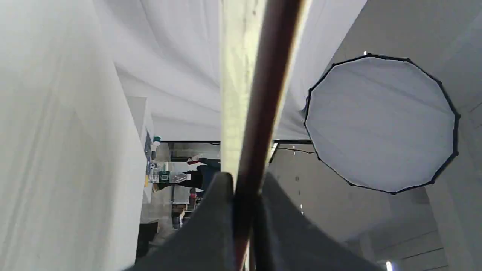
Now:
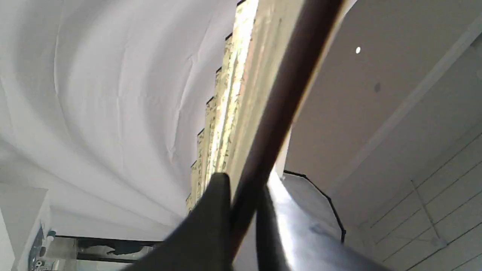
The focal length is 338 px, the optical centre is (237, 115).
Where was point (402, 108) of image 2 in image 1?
out of view
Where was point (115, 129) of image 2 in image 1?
[201, 27]
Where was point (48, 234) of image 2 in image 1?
[154, 139]
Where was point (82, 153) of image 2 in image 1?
[172, 57]
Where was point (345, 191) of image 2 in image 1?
[443, 75]
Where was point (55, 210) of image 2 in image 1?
[155, 118]
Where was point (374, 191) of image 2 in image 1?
[479, 72]
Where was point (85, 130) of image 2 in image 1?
[171, 32]
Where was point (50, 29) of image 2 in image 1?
out of view
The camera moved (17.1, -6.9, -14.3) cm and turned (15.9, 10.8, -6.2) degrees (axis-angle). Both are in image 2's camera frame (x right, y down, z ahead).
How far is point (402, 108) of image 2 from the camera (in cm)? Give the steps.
In image 1: out of view, so can't triangulate
Depth by eye ~ 335.7 cm
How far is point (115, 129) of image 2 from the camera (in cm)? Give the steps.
In image 1: (201, 27)
Lens distortion: small
Corrected for the turn = (201, 27) rotated by (-15.9, -10.8, 6.2) degrees = (141, 115)
Shift in x = 141 - 115 = 26 px
Pixels from centre = 141 - 237 = -96 px
Depth = (focal length * move right - pixels from centre * move ahead) / shift = (338 * 17.1 - (-96) * (-14.3)) / 26 = (5779.8 - 1372.8) / 26 = 4407 / 26 = 169.5 cm
